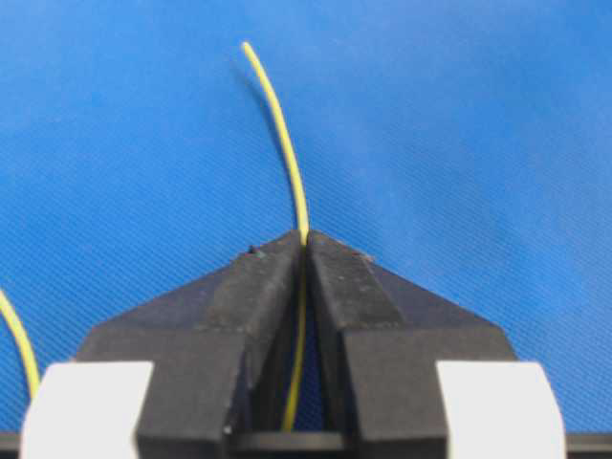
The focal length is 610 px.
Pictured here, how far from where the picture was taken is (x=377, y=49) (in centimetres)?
16.7

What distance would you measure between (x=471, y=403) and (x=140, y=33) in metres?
0.13

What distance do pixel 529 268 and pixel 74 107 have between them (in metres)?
0.12

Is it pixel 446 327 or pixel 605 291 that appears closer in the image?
pixel 446 327

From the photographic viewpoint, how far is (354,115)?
0.16m

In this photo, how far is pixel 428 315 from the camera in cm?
8.5

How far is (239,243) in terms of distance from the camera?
0.476 feet

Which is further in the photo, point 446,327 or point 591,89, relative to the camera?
point 591,89

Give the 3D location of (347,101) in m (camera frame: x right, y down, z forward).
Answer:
(0.014, -0.033, 0.160)

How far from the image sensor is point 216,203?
0.485 ft

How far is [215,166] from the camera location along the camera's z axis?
151mm

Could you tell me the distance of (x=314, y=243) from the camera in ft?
0.47

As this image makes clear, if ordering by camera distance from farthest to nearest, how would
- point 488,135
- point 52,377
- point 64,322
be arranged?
point 488,135, point 64,322, point 52,377

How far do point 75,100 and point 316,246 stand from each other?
72mm

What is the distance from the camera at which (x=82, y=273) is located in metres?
0.14

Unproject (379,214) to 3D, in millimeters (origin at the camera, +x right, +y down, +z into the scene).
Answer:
(21, -3, 151)

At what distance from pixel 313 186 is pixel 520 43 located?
76 mm

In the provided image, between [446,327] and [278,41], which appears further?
[278,41]

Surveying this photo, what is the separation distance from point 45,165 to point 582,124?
141mm

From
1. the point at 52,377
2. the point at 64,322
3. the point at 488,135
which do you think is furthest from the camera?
the point at 488,135

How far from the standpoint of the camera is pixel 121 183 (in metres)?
0.15

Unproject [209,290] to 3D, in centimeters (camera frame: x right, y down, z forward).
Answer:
(-1.4, 1.0, 9.7)
